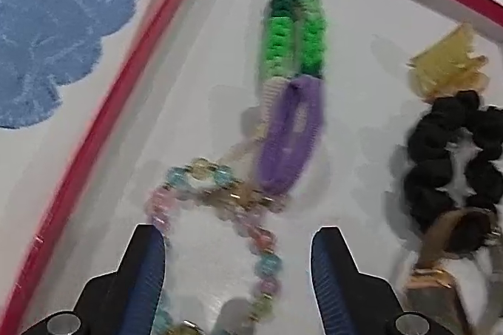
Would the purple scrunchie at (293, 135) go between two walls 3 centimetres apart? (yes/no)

Yes.

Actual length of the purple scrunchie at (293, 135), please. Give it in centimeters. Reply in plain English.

It comes to about 5.0 centimetres.

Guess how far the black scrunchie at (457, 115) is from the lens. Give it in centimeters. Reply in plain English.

20.8 centimetres or so.

